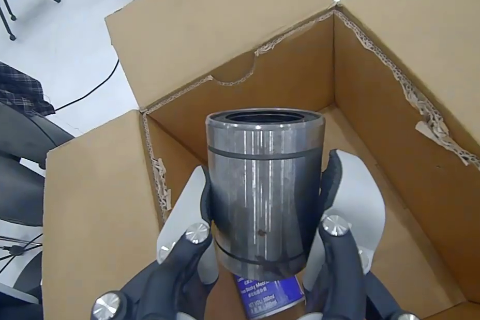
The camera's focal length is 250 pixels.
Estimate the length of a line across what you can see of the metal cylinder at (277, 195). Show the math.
Actual size ≈ 4.6 cm
Edge pixels: (211, 195), (318, 195)
Apparent size = 318 - 211 = 107 px
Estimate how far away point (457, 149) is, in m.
0.163
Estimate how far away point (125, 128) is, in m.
0.250
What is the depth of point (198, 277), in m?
0.086
